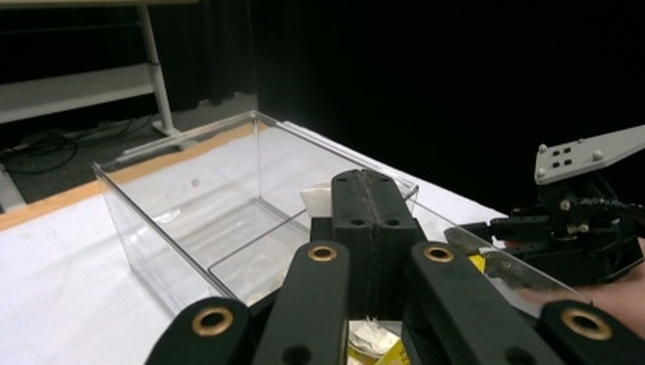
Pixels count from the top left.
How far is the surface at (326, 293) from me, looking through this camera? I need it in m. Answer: Approximately 0.063 m.
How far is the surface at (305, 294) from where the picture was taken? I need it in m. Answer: I'd estimate 0.062 m.
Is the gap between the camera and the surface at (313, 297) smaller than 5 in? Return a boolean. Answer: True
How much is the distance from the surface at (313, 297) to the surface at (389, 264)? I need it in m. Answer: Close to 0.030 m.
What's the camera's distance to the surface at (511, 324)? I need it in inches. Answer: It's 2.2 in away.
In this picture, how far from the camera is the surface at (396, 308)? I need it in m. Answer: I'd estimate 0.087 m.
